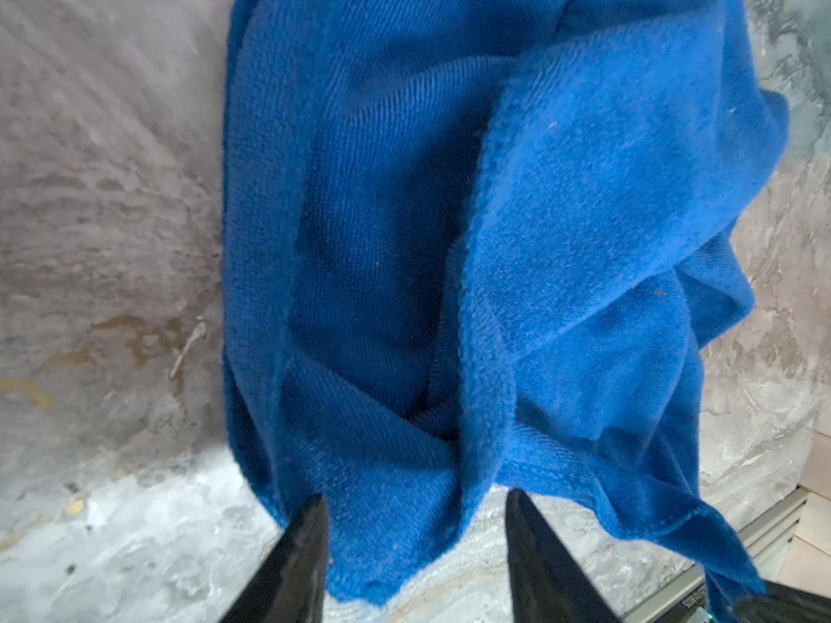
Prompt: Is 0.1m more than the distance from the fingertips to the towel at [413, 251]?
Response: Yes

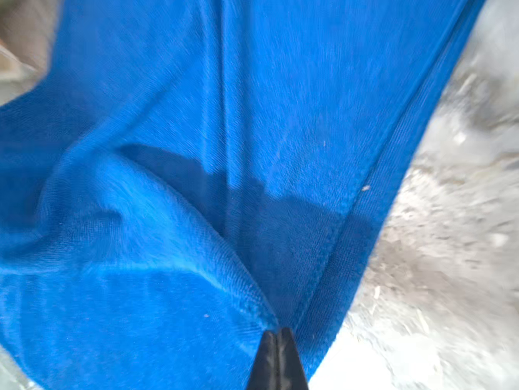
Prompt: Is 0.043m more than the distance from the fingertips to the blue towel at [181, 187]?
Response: No

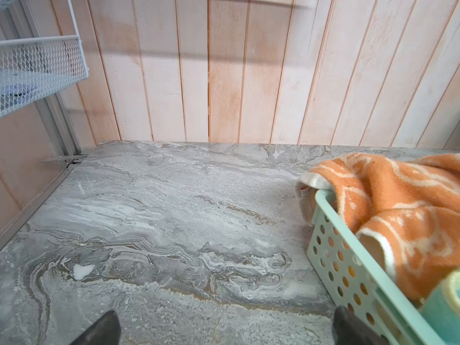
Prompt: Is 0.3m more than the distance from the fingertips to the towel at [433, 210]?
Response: Yes

